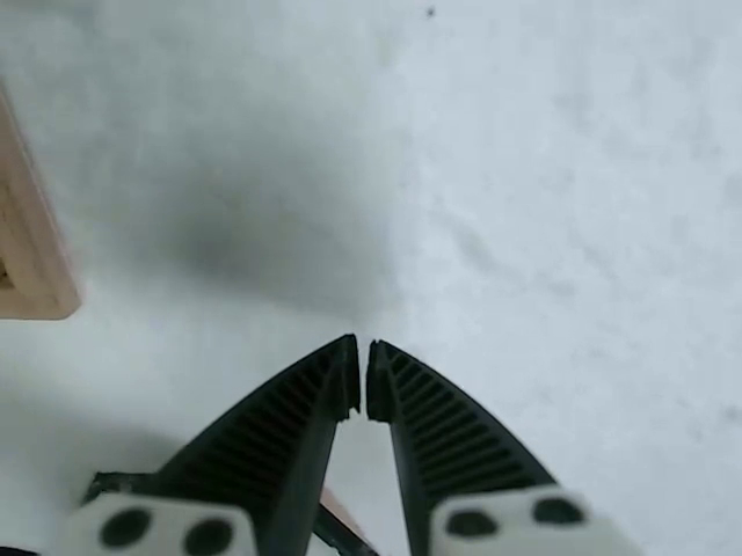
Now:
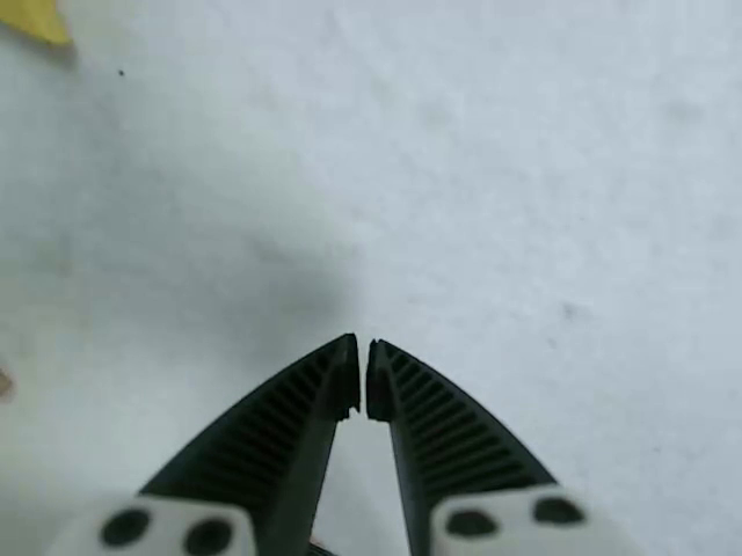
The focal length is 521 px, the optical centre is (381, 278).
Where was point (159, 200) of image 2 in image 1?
[388, 164]
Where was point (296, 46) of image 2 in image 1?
[641, 62]
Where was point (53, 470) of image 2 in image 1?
[112, 384]
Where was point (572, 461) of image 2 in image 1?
[643, 532]
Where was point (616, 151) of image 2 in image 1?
out of view
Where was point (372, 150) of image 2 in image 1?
[651, 199]
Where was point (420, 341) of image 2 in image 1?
[574, 391]
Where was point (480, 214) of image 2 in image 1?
[713, 300]
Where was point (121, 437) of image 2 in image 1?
[208, 376]
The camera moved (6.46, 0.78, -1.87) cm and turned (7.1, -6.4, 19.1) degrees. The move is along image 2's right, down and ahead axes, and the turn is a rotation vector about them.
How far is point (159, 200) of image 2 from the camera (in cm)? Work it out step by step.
Same point in image 1: (388, 164)
Lens distortion: small
Without the rotation = (388, 164) rotated by (-7.1, 6.4, -19.1) degrees = (418, 223)
Disparity in x = 418 - 159 = 259 px
Pixels from centre = 418 - 381 = 37 px
Depth = (focal length × move right - pixels from centre × move ahead) / disparity = (521 × 6.46 - 37 × (-1.87)) / 259 = (3365.66 - (-69.19)) / 259 = 3434.85 / 259 = 13.3 cm
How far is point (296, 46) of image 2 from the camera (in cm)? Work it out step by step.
Same point in image 1: (641, 62)
Lens distortion: small
Without the rotation = (641, 62) rotated by (-7.1, 6.4, -19.1) degrees = (624, 42)
Disparity in x = 624 - 296 = 328 px
Pixels from centre = 624 - 381 = 243 px
Depth = (focal length × move right - pixels from centre × move ahead) / disparity = (521 × 6.46 - 243 × (-1.87)) / 328 = (3365.66 - (-454.41)) / 328 = 3820.07 / 328 = 11.6 cm
